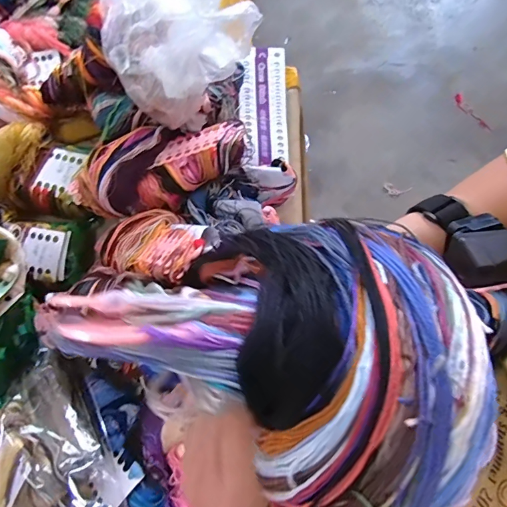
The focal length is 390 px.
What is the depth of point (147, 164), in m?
0.577
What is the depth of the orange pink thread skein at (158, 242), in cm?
56.0
